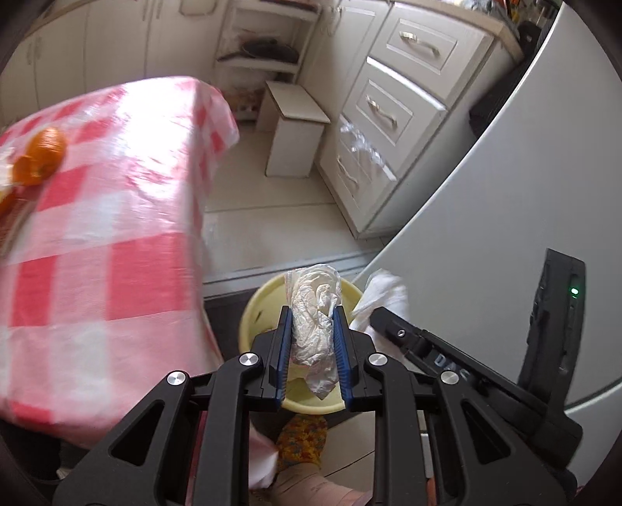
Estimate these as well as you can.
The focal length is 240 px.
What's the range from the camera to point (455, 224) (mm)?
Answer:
around 292 millimetres
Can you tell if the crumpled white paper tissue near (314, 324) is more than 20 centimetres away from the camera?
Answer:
no
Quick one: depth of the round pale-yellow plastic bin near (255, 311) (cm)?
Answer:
around 32.1 centimetres
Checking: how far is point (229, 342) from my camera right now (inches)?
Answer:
around 19.9 inches
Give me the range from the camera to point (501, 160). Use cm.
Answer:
around 20.7 centimetres
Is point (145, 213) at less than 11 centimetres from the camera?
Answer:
no
